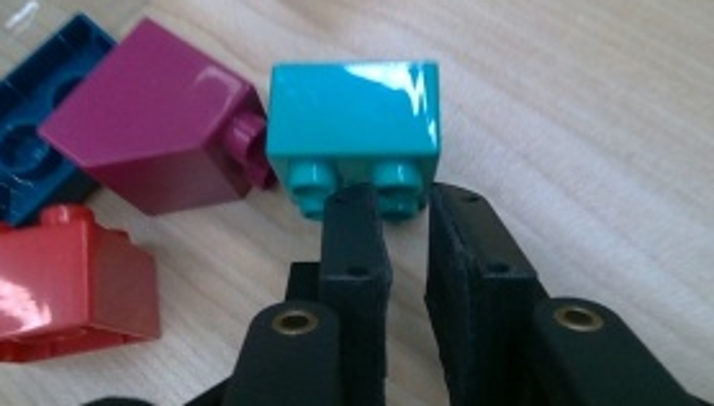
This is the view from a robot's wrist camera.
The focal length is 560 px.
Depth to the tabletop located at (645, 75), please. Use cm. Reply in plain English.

Relative to the camera, the tabletop located at (645, 75) sits at a depth of 13.6 cm.

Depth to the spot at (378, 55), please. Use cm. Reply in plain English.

Relative to the camera, the spot at (378, 55) sits at a depth of 14.1 cm.

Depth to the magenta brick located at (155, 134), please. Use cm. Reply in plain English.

Relative to the camera, the magenta brick located at (155, 134) sits at a depth of 10.3 cm.

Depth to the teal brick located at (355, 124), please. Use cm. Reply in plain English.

Relative to the camera, the teal brick located at (355, 124) sits at a depth of 10.3 cm.

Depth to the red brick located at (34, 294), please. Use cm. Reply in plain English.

Relative to the camera, the red brick located at (34, 294) sits at a depth of 9.4 cm.

